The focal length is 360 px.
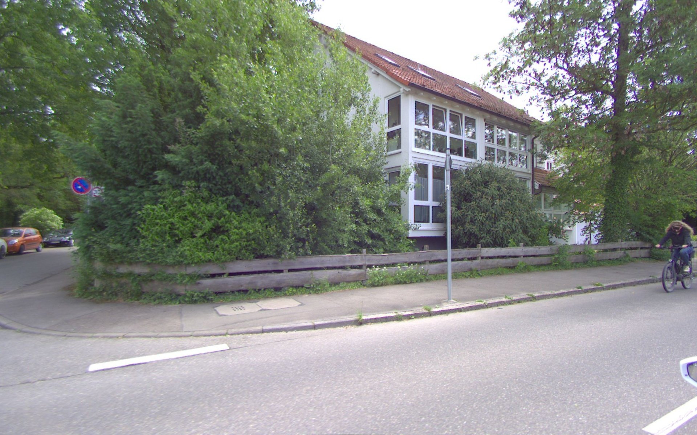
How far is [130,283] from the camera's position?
7.33 meters

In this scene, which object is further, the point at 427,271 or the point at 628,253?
the point at 628,253

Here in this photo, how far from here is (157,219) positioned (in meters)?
7.09

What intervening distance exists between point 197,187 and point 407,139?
26.7 feet

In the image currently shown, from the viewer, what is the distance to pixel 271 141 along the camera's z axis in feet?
24.9

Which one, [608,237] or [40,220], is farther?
[40,220]

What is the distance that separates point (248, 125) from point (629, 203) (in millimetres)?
16134

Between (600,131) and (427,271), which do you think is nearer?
(427,271)

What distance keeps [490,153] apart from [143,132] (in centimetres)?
1689

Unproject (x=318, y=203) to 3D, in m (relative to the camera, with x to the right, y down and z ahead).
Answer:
(-0.81, -0.40, 8.95)

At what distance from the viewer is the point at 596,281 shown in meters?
9.35

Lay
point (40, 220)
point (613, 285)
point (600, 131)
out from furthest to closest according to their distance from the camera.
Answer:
point (40, 220), point (600, 131), point (613, 285)

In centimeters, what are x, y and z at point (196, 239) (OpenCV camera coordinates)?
(-313, 38, 722)

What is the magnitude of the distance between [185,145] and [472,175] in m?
9.84

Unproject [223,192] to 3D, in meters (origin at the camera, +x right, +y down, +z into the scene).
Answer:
(-2.75, -0.58, 7.69)

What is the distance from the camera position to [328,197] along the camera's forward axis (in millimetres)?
8963

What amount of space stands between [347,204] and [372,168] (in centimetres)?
192

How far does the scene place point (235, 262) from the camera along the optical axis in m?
7.52

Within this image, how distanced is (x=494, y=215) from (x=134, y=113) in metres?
11.1

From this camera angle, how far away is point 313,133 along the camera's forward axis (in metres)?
8.52

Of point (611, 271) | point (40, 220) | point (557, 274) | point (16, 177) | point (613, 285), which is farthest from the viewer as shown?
point (40, 220)

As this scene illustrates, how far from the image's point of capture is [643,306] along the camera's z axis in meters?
6.85

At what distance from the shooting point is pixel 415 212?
1537 centimetres
